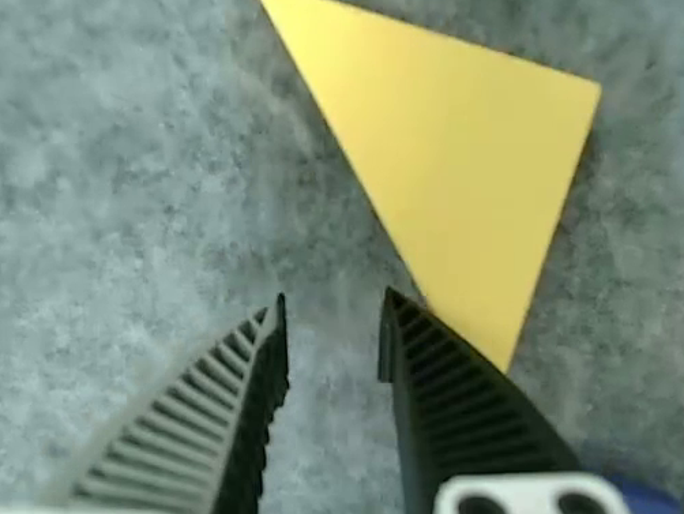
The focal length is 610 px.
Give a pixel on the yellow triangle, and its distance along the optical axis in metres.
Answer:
[457, 149], 0.120 metres

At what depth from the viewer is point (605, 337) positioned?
0.451 feet

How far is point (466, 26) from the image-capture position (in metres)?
0.124

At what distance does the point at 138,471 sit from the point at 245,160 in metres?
0.065

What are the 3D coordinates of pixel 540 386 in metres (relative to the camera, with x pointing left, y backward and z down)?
(-0.045, -0.140, 0.029)

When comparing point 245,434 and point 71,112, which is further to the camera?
point 71,112

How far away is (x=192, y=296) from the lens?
5.21 inches

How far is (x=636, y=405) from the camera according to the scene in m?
0.141

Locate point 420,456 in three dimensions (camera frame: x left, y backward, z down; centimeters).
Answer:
(-1.1, -8.7, 2.8)

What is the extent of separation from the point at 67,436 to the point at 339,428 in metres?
0.060

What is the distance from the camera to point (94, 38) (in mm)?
123

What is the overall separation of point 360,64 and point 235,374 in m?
0.062

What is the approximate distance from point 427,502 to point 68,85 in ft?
0.338

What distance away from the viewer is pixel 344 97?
0.391ft

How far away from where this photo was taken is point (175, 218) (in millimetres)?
130

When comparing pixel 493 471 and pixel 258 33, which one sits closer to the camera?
pixel 493 471

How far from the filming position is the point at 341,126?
4.73 inches
